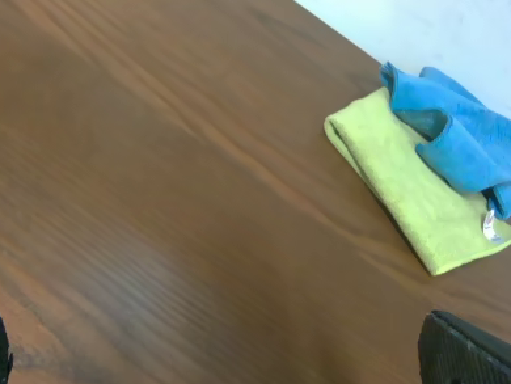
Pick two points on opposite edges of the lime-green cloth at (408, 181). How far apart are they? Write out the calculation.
Physical span ~ 18.7 cm
Edges: (338, 112), (483, 256)
Span in the image = sqrt((483 - 338)**2 + (256 - 112)**2) = 204 px
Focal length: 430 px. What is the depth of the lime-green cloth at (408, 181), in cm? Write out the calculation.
Depth = focal length * physical span / span in the image = 430 * 18.7 / 204 = 39.4 cm
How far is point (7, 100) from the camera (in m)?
0.27
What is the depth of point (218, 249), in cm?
27.4
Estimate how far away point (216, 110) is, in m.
0.36
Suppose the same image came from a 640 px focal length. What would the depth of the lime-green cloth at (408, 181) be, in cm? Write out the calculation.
Depth = focal length * physical span / span in the image = 640 * 18.7 / 204 = 58.7 cm
